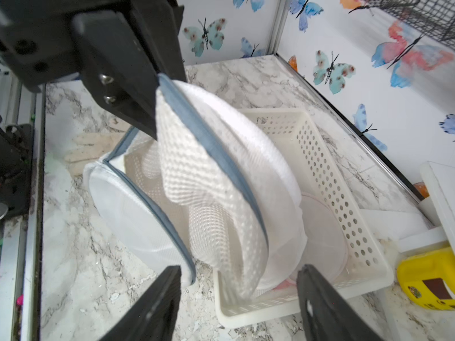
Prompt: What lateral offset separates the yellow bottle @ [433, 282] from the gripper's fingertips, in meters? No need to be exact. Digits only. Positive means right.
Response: 0.28

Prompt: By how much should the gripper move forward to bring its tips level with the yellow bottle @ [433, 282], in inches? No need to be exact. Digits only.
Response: 5

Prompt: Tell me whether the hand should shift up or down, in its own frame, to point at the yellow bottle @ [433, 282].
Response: down

